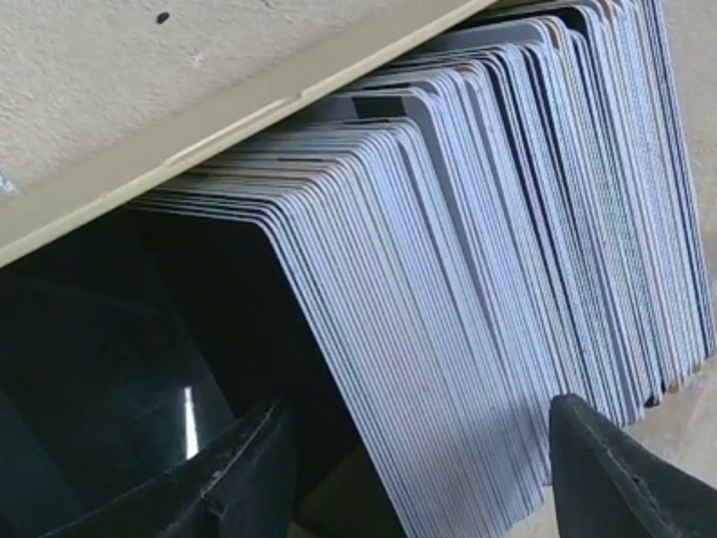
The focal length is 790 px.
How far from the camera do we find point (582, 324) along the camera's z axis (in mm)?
150

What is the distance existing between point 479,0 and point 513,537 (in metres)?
0.164

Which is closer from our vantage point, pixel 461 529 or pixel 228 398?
pixel 461 529

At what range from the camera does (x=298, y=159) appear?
12.7cm

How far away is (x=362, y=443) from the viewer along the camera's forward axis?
0.130 m

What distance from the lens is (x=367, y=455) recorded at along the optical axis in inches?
5.19

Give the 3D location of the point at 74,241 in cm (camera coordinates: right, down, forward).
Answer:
(-5.5, -0.5, 15.9)

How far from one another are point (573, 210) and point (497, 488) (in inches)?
2.15

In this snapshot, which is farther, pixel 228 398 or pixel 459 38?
pixel 228 398

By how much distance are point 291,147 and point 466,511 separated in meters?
0.074

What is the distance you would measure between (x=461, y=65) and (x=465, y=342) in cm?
4.6

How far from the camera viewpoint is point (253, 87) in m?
0.154

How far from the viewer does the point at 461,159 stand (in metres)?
0.129

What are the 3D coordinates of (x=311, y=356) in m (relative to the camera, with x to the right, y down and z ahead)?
(-0.007, 0.014, 0.127)

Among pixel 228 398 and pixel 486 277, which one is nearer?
pixel 486 277

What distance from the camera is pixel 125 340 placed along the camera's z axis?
0.546 feet

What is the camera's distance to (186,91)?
16.6 cm

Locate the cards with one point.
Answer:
[499, 242]
